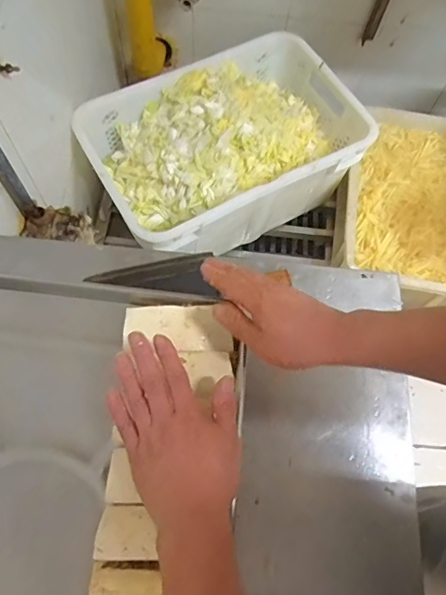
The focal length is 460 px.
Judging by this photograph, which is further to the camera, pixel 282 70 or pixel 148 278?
pixel 282 70

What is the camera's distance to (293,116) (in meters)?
1.357

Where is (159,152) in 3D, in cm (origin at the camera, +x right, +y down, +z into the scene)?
(-16.7, -38.5, 122.0)

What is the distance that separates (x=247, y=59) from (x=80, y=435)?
123.0 centimetres

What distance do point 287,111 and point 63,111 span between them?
64.6 centimetres

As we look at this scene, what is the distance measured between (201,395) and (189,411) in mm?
53

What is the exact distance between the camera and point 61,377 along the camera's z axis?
0.538 metres

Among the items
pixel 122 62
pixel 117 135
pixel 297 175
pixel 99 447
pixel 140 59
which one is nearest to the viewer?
pixel 99 447

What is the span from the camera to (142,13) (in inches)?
50.54

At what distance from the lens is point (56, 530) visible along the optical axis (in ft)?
1.563

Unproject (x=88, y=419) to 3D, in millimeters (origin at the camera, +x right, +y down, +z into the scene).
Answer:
(-153, 139, 523)

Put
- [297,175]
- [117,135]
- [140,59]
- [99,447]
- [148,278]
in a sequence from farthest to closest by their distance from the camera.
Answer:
[140,59] → [117,135] → [297,175] → [148,278] → [99,447]

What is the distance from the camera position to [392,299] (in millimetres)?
740

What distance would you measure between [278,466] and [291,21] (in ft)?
4.575

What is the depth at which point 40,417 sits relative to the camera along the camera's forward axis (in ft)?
1.692

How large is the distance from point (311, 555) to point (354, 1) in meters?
1.492

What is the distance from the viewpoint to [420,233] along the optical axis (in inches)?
51.29

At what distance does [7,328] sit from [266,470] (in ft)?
1.276

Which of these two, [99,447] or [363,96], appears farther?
[363,96]

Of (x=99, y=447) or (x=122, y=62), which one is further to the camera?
(x=122, y=62)

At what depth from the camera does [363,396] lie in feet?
2.240

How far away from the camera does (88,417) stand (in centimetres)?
52.4

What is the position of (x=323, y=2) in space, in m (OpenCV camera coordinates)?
(0.308, -0.904, 1.405)
